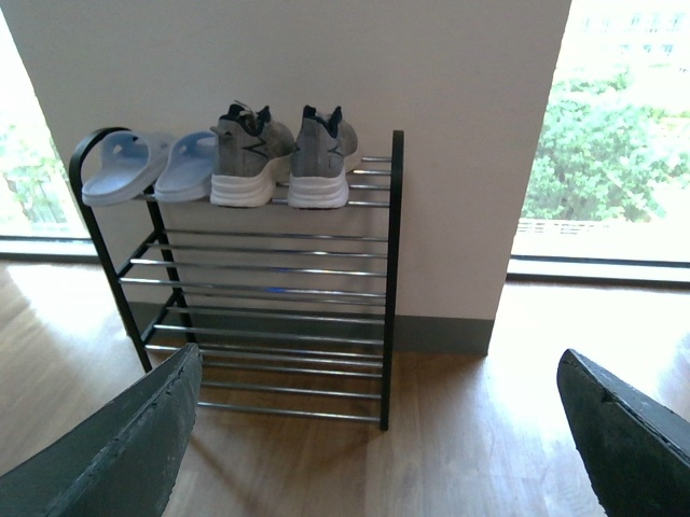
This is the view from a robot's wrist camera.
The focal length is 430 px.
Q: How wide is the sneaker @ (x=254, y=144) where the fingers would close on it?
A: Maybe 9.7 cm.
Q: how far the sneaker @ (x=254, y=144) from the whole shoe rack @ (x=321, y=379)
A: I'd say 57.0 cm.
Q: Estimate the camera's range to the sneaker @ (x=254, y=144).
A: Roughly 58.3 cm from the viewpoint.
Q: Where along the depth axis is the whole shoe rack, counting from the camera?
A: It's 96.0 cm away.
